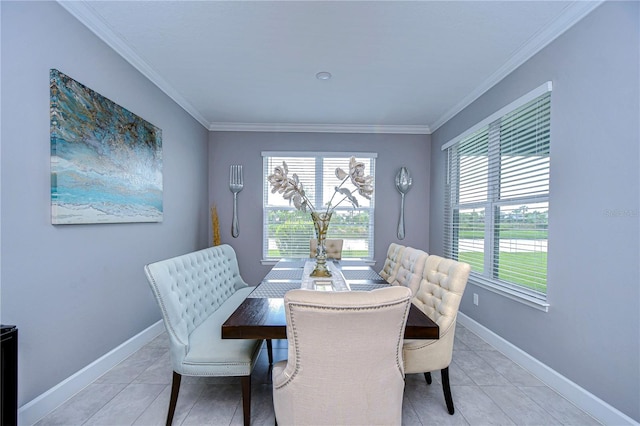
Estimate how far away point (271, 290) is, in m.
1.928
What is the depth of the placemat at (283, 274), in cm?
238.9
